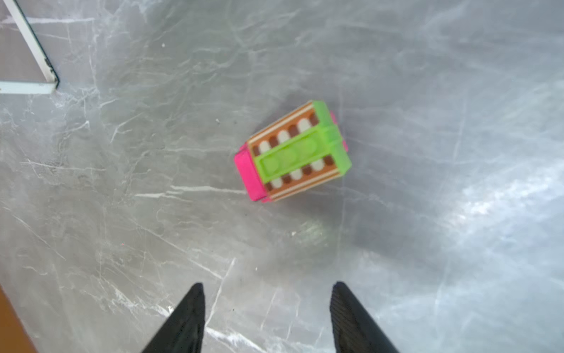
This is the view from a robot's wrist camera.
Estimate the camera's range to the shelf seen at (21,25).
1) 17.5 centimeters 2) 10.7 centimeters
1
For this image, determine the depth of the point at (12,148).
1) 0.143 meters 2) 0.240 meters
2
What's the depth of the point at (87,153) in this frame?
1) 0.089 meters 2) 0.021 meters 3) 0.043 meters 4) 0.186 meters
4
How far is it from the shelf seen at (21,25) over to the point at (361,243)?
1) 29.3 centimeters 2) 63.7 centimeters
1
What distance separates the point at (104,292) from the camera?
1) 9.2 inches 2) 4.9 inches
1
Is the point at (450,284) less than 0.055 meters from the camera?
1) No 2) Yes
1
